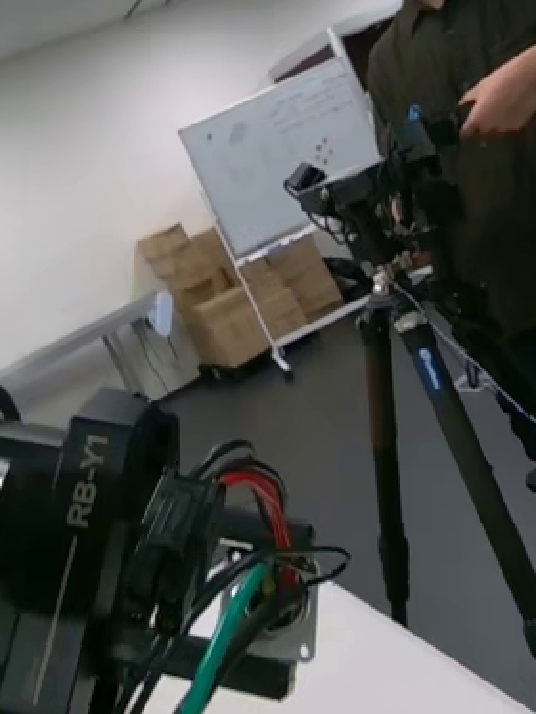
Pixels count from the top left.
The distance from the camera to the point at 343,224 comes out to 1.1 meters.
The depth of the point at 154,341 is 5.1 meters.
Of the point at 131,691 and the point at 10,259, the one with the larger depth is the point at 10,259.
